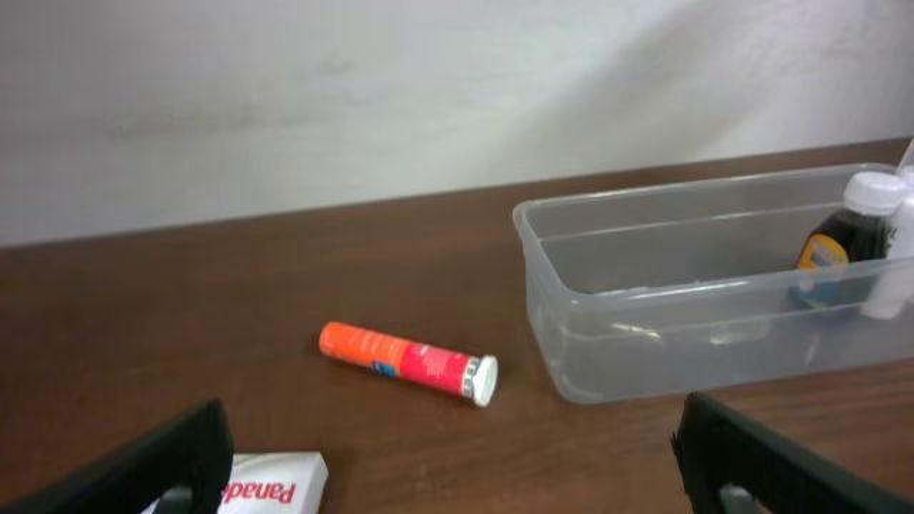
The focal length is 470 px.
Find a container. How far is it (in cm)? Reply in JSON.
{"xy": [664, 314], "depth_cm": 26.6}
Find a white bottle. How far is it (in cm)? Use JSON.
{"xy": [893, 290], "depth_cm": 27.9}
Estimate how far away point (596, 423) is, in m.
0.30
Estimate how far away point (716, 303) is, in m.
0.27
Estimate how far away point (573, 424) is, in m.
0.30
